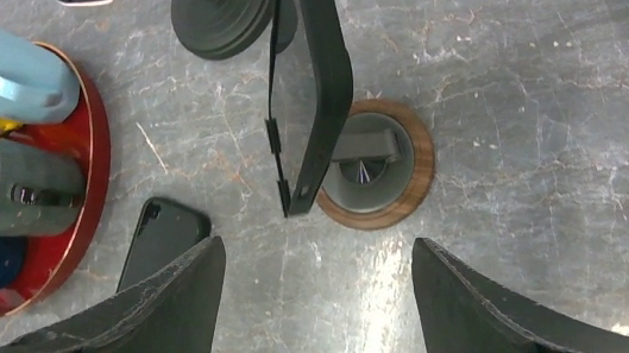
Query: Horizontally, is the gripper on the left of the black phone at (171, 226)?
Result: No
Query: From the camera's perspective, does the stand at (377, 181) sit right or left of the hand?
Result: Right
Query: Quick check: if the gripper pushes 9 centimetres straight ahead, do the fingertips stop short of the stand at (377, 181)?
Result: Yes
